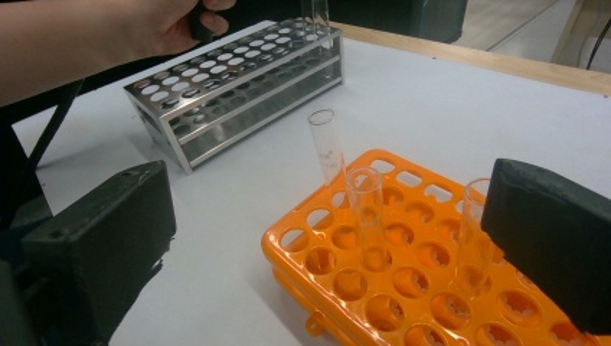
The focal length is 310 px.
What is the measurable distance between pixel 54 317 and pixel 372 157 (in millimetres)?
212

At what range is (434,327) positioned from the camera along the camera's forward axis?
0.15 m

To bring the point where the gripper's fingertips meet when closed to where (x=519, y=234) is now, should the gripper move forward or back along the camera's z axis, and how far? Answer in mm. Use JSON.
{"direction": "back", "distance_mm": 37}

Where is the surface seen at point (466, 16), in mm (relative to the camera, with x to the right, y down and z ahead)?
(1236, -1197, 2383)

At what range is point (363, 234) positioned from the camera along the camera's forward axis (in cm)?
15.1

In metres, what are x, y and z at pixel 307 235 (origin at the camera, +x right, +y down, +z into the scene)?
(0.002, 0.039, 0.195)

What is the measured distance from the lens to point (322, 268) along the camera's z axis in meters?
0.19

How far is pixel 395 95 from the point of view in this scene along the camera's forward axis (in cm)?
39.4

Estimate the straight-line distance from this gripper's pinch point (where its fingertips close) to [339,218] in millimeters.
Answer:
93

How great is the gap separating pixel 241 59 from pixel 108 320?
1.092 feet

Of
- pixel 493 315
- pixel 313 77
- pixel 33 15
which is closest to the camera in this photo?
pixel 493 315

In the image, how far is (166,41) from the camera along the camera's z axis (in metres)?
0.32

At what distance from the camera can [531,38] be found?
199.0cm

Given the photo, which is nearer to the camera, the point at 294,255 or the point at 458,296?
the point at 458,296

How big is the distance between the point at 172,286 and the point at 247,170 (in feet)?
0.43

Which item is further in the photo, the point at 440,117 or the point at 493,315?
the point at 440,117

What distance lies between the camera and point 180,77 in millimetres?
337

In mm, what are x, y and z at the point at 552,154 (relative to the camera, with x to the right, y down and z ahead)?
(227, -16, 285)

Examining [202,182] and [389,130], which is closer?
[202,182]

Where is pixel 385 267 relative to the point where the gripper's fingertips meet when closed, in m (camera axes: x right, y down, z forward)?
(0.035, 0.045, 0.058)

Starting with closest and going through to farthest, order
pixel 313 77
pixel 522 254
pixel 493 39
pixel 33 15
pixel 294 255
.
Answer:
1. pixel 522 254
2. pixel 294 255
3. pixel 33 15
4. pixel 313 77
5. pixel 493 39

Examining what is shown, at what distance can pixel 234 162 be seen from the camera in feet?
1.10

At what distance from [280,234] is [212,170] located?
0.527ft

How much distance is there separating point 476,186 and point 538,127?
262 millimetres

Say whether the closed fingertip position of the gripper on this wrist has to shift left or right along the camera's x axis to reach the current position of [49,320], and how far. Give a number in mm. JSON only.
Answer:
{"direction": "left", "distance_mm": 54}

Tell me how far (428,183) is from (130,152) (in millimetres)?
337

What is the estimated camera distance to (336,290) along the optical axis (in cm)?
16.7
